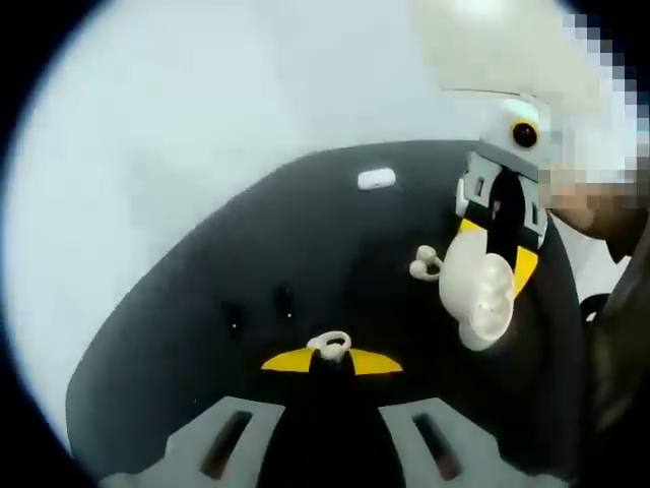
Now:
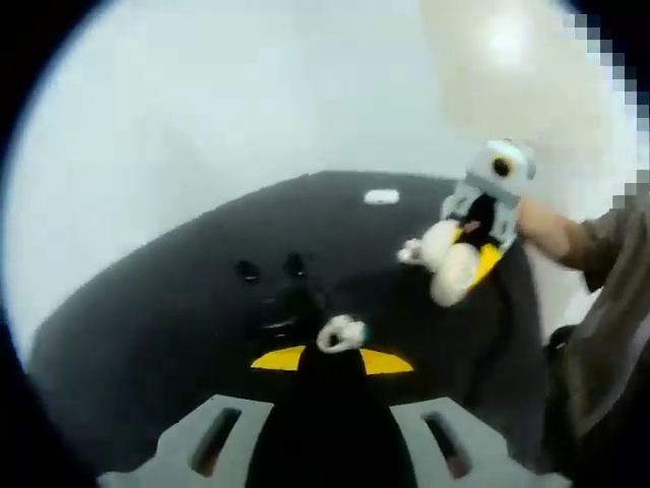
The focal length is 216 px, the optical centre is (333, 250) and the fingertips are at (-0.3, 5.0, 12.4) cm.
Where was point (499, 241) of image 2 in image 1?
[534, 232]
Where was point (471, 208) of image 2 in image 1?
[492, 192]
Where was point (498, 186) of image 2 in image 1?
[522, 160]
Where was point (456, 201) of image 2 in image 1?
[473, 183]
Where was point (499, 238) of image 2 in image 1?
[533, 228]
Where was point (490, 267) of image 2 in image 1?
[529, 274]
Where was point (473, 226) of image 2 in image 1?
[495, 210]
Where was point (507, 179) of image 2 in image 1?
[532, 150]
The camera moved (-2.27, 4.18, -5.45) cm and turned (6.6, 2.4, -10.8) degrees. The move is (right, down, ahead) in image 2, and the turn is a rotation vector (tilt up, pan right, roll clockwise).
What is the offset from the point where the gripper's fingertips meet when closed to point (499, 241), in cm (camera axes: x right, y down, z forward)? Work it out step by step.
Same point in image 1: (534, 232)
Lens distortion: too large to triangulate
Depth by eye: about 17.3 cm
Right of the camera: about 17.0 cm
Down from the camera: about -0.9 cm
Offset = (right, down, depth) - fingertips = (17.0, -0.9, 17.3) - (-0.3, 5.0, 12.4) = (17.3, -5.9, 4.9) cm
Between the fingers? no
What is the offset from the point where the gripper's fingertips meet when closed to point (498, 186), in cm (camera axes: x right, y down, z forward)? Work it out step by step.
Same point in image 1: (522, 160)
Lens distortion: too large to triangulate
Depth by eye: about 18.7 cm
Right of the camera: about 19.1 cm
Down from the camera: about -7.4 cm
Offset = (right, down, depth) - fingertips = (19.1, -7.4, 18.7) - (-0.3, 5.0, 12.4) = (19.4, -12.4, 6.3) cm
Between the fingers? no
